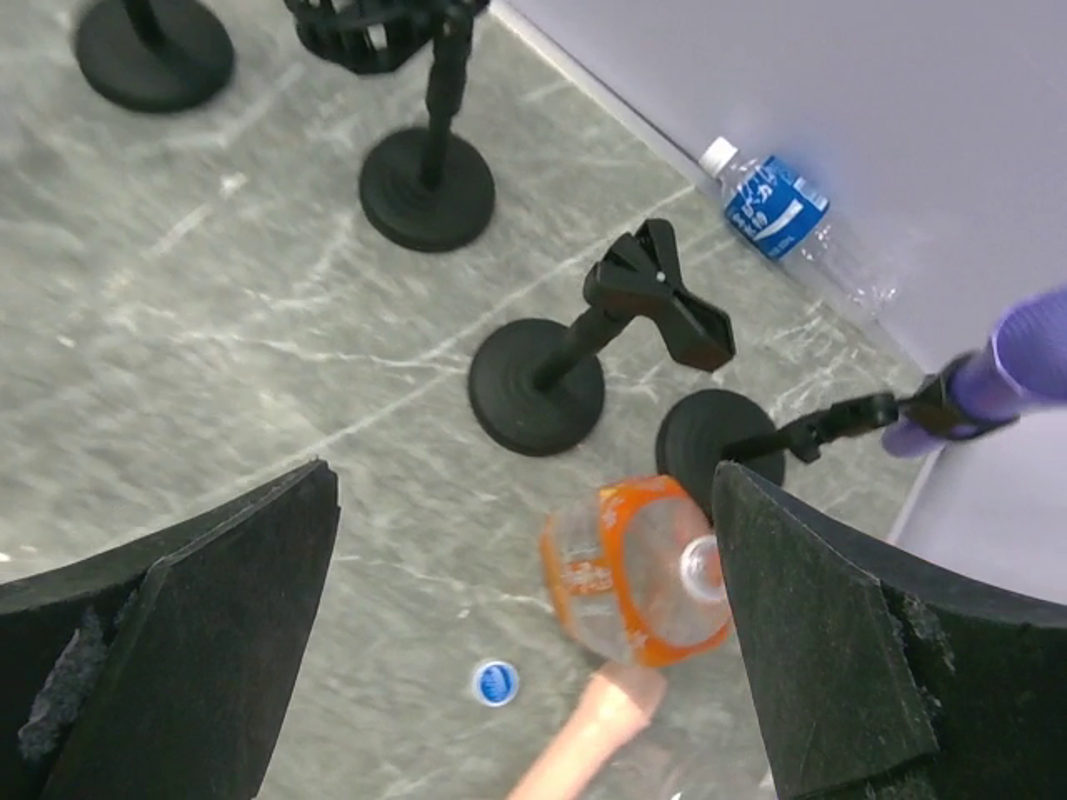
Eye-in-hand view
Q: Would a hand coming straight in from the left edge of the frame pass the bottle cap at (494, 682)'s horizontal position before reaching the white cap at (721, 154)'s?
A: yes
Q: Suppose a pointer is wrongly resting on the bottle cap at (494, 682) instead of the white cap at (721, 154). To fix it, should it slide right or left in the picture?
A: right
